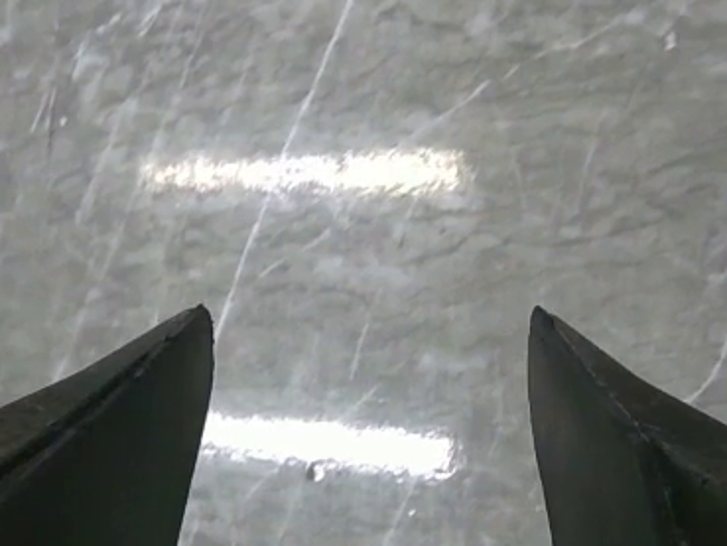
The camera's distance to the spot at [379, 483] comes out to 382 millimetres.
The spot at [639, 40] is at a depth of 341 millimetres.
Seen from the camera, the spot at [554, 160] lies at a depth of 354 millimetres.
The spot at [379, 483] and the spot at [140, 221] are 190 millimetres apart.
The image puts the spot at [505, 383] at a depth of 361 millimetres.
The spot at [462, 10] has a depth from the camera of 368 millimetres.
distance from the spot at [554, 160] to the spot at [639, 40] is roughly 66 millimetres
